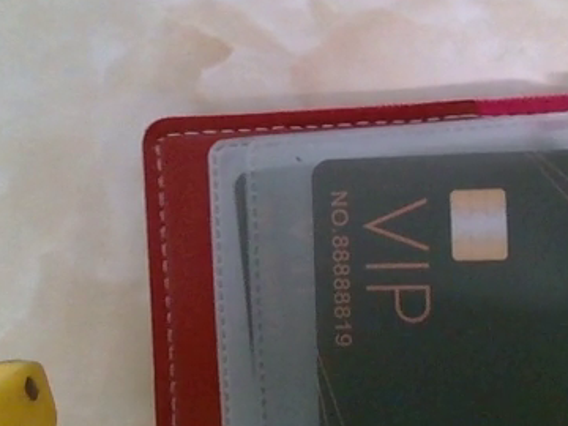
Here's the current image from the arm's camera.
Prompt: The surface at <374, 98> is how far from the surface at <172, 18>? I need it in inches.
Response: That's roughly 1.6 in.

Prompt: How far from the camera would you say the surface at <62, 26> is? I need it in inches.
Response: 4.8 in from the camera.

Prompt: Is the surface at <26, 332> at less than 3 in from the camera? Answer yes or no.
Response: No.

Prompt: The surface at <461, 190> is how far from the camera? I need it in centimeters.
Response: Depth: 9.8 cm.

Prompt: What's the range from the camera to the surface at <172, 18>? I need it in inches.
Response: 4.6 in, roughly.

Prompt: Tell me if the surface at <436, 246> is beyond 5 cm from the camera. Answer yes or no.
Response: Yes.

